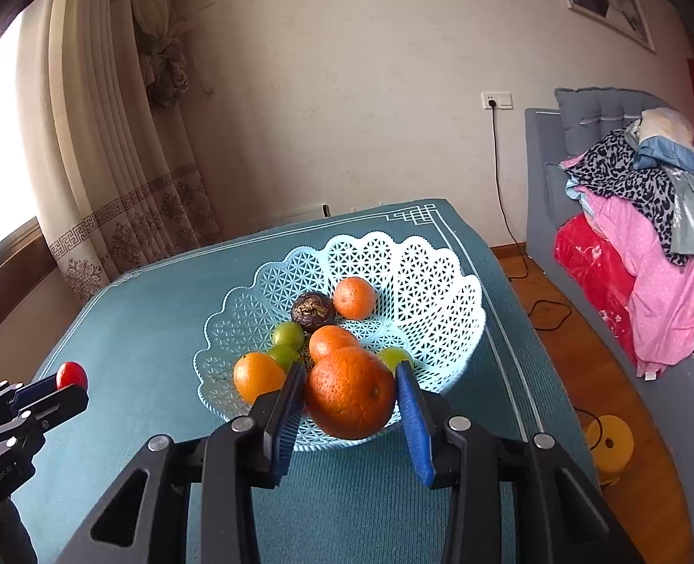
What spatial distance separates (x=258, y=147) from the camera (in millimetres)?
1271

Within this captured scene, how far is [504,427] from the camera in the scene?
154 mm

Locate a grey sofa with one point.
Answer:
(587, 127)

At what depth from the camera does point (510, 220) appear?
145.8 centimetres

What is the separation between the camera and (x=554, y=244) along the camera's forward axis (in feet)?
3.796

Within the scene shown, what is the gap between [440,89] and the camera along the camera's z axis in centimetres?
111.5

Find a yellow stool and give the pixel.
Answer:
[608, 444]

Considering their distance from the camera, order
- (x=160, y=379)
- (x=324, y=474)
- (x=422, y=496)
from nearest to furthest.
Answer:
(x=422, y=496)
(x=324, y=474)
(x=160, y=379)

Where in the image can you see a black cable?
(570, 309)

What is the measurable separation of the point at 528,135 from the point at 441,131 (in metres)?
0.501

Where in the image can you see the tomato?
(72,374)

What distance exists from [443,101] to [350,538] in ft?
5.005

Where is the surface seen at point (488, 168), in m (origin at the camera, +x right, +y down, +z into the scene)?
(0.743, -0.606, 1.313)

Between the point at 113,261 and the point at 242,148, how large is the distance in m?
0.856

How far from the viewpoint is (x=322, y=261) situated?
0.297 metres

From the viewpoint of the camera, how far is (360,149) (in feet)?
4.230

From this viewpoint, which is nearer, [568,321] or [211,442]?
[211,442]

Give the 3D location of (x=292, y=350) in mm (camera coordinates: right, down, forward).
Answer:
(-42, 53, 218)

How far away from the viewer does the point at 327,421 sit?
0.103 metres

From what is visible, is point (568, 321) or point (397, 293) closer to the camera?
point (397, 293)

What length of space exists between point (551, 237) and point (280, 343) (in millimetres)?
1515
